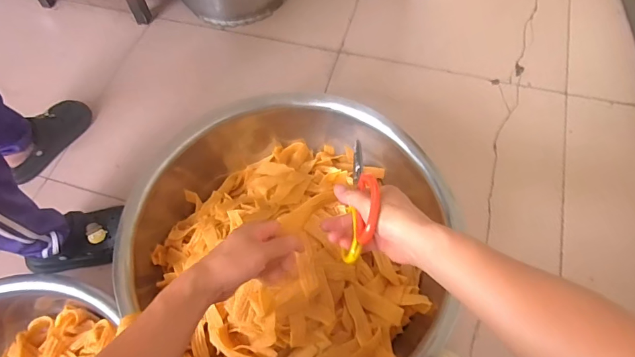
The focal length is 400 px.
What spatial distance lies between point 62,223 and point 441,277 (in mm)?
734

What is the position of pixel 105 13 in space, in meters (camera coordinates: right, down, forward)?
(-0.672, -0.525, 1.237)

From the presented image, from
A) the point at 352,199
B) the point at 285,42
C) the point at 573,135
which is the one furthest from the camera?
the point at 285,42

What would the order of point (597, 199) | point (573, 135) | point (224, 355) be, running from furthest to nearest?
point (573, 135) > point (597, 199) > point (224, 355)

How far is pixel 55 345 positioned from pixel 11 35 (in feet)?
3.284

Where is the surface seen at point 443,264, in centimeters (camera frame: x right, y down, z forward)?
(12.4, 8.6, 39.8)

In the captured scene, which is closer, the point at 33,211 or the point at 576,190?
the point at 33,211

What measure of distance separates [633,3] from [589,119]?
1.413 feet

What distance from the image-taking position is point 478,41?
3.815 feet

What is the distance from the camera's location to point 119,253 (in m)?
0.682

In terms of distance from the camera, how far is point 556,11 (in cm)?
121.5

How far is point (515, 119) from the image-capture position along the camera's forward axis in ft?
3.363

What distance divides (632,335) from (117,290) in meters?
0.676

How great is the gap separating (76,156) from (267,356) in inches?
29.29

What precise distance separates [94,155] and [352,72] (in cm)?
71.3

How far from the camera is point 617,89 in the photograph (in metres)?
1.075

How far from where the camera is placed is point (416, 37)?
1211 mm

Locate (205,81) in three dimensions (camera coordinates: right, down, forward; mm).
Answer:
(-316, -272, 1105)

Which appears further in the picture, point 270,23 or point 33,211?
point 270,23

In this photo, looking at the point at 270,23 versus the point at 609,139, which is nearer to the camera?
the point at 609,139

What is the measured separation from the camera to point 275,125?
96.5 cm

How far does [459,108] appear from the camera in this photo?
1.038 meters

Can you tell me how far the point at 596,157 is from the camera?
3.144ft
